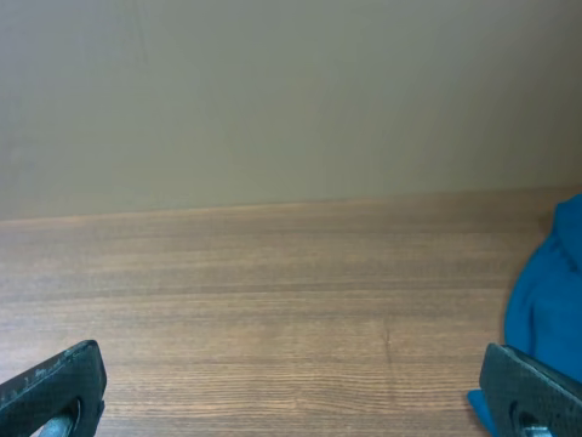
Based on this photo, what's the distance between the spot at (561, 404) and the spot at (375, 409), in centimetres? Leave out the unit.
24.5
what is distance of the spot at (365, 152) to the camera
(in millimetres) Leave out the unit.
591
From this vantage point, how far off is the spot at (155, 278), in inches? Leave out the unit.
18.5
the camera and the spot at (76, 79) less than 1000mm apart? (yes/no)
Yes
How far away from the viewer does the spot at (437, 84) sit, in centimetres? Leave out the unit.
53.8
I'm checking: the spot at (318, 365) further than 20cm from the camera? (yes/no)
Yes
